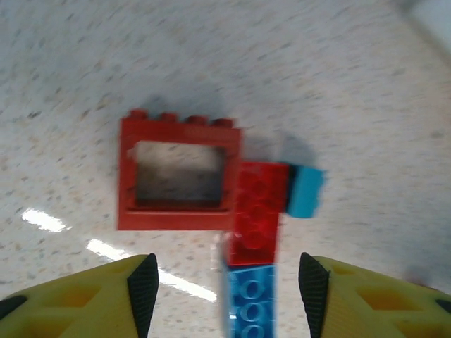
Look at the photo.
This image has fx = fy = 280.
in-plane offset from the gripper's centerline to the red frame brick at (180, 132): left: 1.0 inches / up: 1.0 inches
the red frame brick at (180, 132) depth estimate: 5.6 inches
